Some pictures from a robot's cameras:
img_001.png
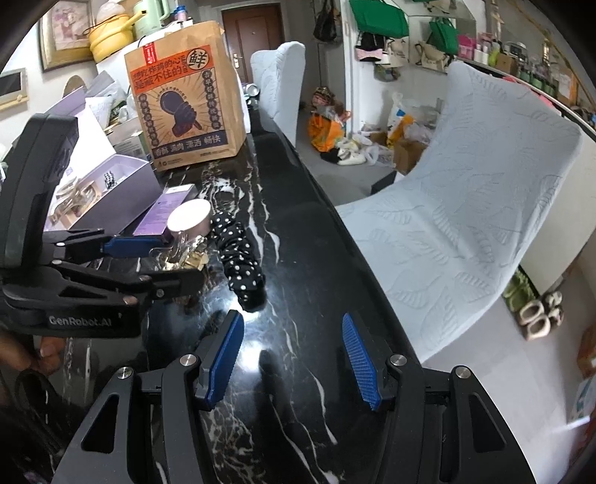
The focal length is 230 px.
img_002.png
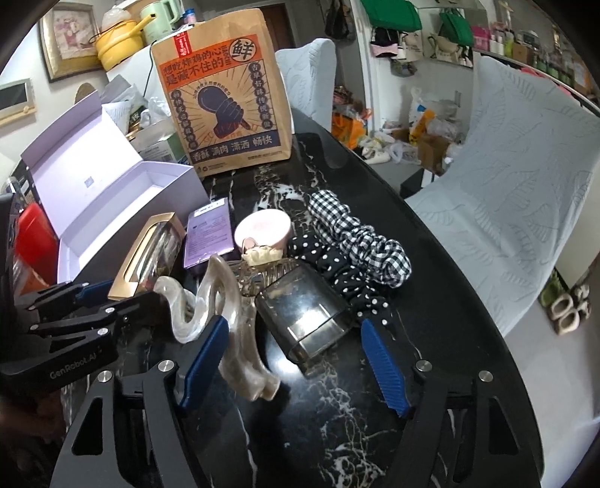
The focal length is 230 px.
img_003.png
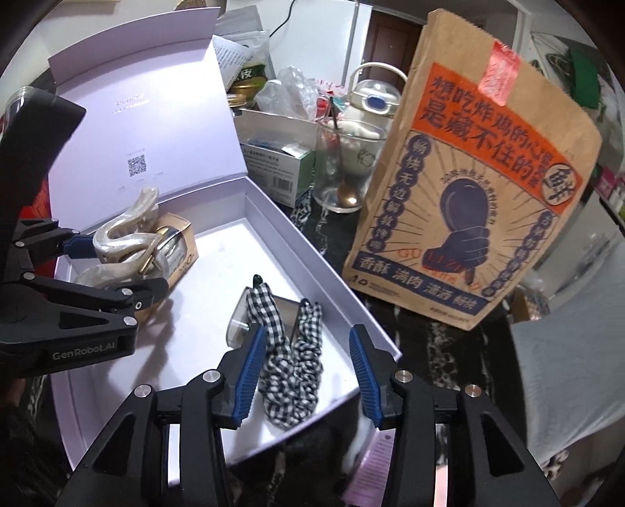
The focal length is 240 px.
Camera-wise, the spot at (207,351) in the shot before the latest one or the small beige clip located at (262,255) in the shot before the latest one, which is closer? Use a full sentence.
Measured from the camera, the closer of the spot at (207,351) in the shot before the latest one and the small beige clip located at (262,255) in the shot before the latest one is the spot at (207,351) in the shot before the latest one.
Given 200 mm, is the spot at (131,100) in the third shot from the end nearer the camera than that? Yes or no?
no
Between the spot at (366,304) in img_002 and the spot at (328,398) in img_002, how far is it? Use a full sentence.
The distance separating the spot at (328,398) in img_002 and the spot at (366,304) in img_002 is roughly 62 mm.
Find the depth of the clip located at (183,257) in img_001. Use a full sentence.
As far as I can tell, the clip located at (183,257) in img_001 is 167 mm from the camera.
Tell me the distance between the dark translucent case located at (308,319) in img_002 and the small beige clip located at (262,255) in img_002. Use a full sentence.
The Euclidean distance from the dark translucent case located at (308,319) in img_002 to the small beige clip located at (262,255) in img_002 measures 48 mm.
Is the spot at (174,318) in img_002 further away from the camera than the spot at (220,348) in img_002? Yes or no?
yes
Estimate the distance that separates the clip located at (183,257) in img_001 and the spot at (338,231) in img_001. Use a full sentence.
From the clip located at (183,257) in img_001 to the spot at (338,231) in img_001 it is 137 mm.
